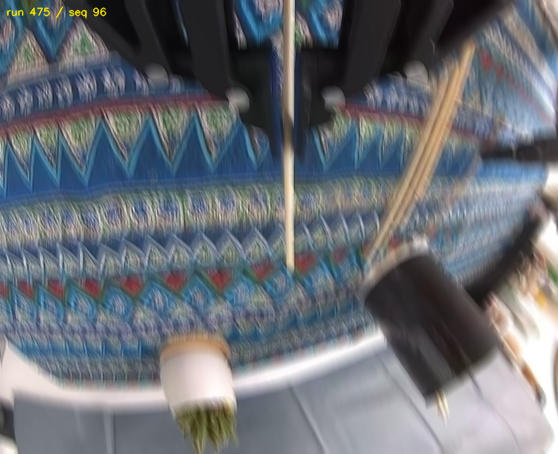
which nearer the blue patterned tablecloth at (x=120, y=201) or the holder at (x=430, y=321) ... the blue patterned tablecloth
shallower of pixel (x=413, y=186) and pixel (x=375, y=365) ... pixel (x=413, y=186)
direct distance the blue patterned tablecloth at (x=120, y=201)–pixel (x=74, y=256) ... 6.2 cm
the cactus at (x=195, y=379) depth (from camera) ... 21.3 cm
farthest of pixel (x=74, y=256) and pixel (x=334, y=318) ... pixel (x=334, y=318)
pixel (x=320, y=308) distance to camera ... 29.7 cm
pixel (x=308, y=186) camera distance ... 17.6 cm
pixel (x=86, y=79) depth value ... 8.8 cm
